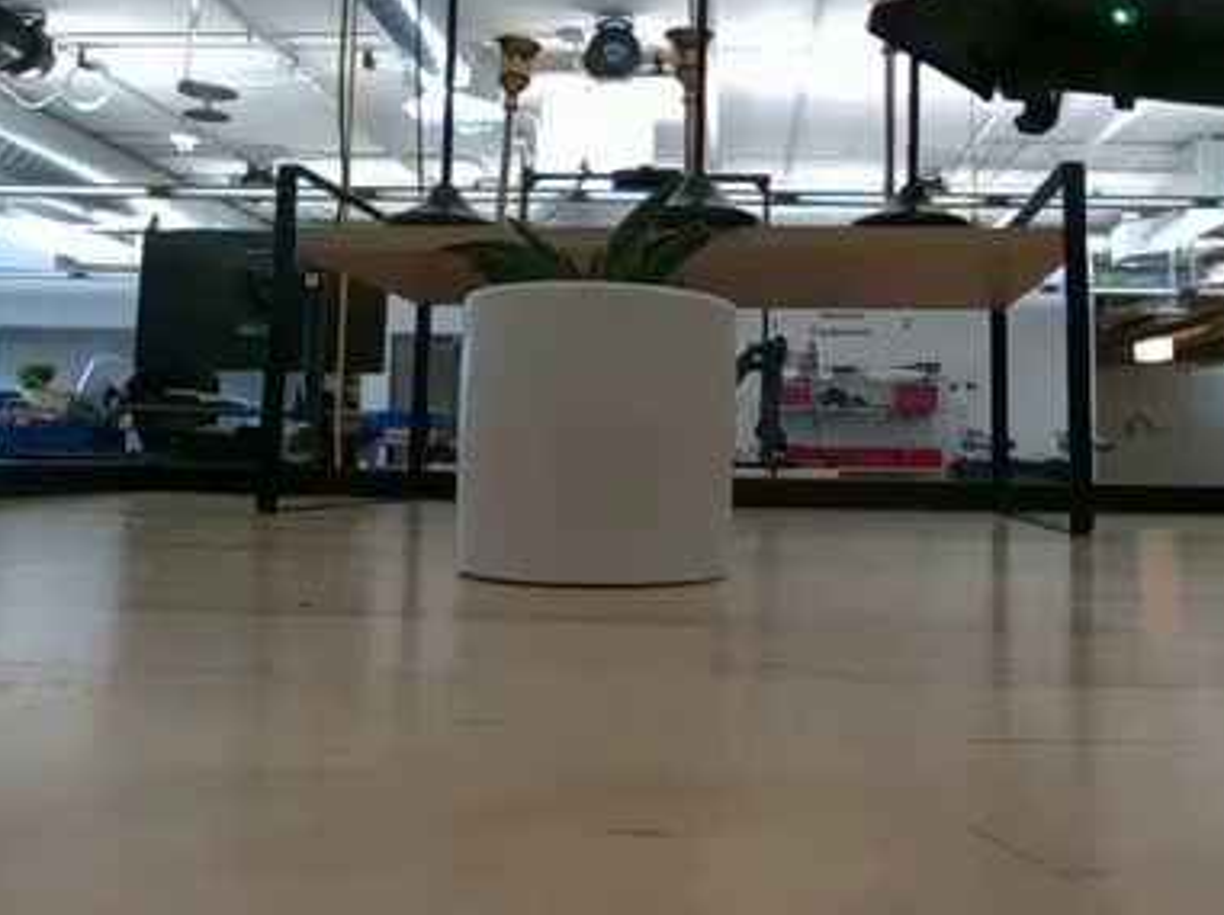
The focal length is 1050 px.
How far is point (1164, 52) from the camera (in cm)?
49.7
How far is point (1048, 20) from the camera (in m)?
0.516
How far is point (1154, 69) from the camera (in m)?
0.503
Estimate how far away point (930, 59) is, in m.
0.572
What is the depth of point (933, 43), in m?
0.549
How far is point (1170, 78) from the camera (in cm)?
50.3
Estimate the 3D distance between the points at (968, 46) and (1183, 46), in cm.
9.9
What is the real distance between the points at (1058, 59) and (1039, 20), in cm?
2.1
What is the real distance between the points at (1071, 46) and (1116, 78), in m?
0.027
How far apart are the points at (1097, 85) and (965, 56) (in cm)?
6.7
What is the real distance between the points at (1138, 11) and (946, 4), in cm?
9.8
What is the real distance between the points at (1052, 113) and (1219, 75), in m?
0.115
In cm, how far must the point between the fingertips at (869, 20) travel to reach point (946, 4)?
4.8
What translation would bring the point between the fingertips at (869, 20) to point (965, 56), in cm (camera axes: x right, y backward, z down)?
3.9, 5.9, 3.6
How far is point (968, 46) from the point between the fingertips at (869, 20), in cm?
8.0
